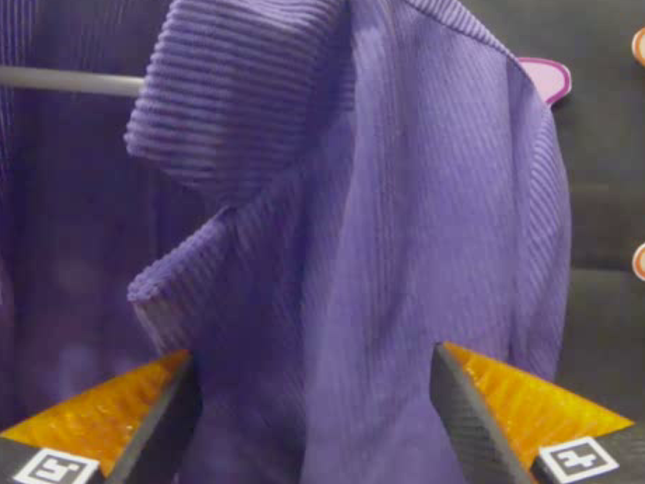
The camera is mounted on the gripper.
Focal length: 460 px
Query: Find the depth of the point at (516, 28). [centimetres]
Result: 40.9 cm.
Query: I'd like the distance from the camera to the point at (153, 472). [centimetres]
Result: 9.2 cm.
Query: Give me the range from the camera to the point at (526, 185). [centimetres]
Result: 19.8 cm.
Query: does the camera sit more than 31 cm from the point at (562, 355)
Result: Yes.
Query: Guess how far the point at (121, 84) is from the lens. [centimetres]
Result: 12.9 cm.
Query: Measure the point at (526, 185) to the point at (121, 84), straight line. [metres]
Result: 0.183 m.
